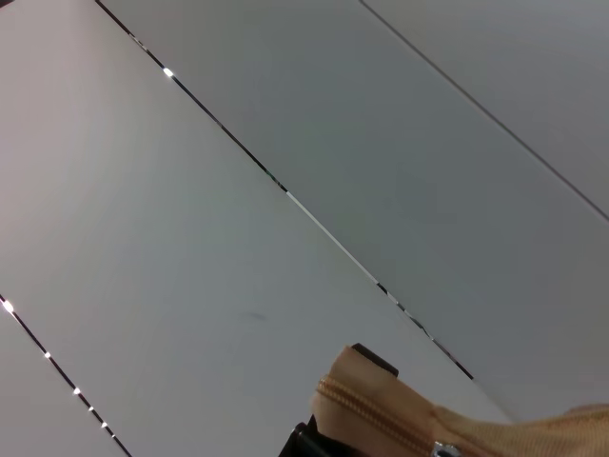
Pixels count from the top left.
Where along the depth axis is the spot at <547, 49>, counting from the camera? 0.477 meters
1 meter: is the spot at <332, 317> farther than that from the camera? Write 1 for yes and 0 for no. 0
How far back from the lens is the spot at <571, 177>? 0.538 meters
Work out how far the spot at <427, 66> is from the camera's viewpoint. 0.571 meters
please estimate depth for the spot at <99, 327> 0.804 meters
